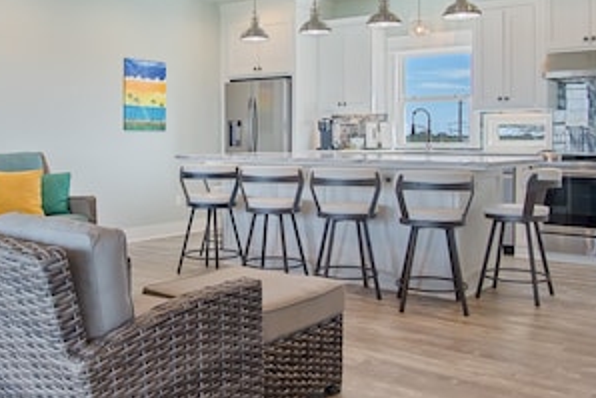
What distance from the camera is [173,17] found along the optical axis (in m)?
7.46

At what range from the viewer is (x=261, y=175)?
508 centimetres

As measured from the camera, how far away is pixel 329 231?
16.9 feet

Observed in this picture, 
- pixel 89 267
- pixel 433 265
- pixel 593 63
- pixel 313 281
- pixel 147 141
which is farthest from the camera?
pixel 147 141

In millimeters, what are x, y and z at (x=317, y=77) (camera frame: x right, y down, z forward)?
(205, -1421, 7877)

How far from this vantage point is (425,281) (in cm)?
506

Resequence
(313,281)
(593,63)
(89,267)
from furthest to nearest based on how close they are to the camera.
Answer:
(593,63) > (313,281) > (89,267)

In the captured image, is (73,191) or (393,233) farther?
(73,191)

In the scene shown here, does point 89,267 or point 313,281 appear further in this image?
point 313,281

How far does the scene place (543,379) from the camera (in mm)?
3267

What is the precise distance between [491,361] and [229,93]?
5.26m

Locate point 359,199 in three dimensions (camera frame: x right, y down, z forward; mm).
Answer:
(448, -7, 5245)

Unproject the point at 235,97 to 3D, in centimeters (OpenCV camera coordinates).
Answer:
(-76, -121, 796)

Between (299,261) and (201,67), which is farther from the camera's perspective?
(201,67)

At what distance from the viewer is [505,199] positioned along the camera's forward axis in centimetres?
643

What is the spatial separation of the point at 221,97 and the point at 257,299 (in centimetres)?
609

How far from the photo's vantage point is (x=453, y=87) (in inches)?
295

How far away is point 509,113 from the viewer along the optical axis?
703cm

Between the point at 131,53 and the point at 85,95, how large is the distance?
757 mm

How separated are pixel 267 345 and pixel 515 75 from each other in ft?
16.3

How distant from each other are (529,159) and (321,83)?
9.69 feet

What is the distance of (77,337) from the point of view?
5.88 feet

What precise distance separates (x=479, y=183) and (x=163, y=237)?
3.77 m
